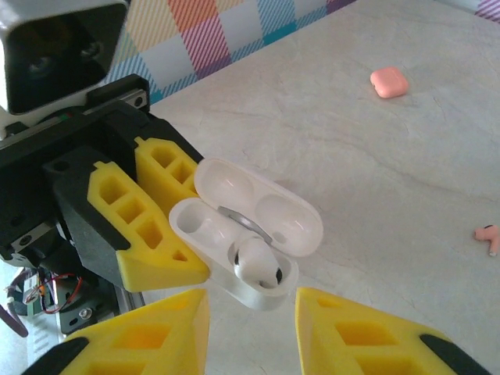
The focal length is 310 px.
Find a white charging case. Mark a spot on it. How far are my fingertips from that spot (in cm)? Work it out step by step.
Where the fingertips would meet: pixel (251, 304), depth ≈ 9.3 cm
White charging case: pixel (233, 191), depth ≈ 13.3 cm
Forward = object depth - fingertip depth = 13.3 - 9.3 = 4.0 cm
Right of the fingertips ≈ -0.7 cm
Down from the fingertips ≈ -3.4 cm
Total distance = √(forward² + right² + down²) = √(4.0² + (-0.7)² + (-3.4)²) = 5.3 cm
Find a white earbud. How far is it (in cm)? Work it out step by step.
Position in the image: (255, 263)
Edges: (243, 240), (266, 287)
Apparent span = √((266 - 243)² + (287 - 240)²) = 52 px
True span ≈ 2.0 cm
Distance = focal length · true span / apparent span = 310 · 2.0 / 52 = 11.9 cm
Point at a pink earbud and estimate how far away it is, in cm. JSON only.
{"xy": [488, 233], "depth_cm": 31.8}
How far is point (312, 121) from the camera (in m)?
0.48
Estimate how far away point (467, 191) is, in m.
0.36
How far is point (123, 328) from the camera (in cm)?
6.9
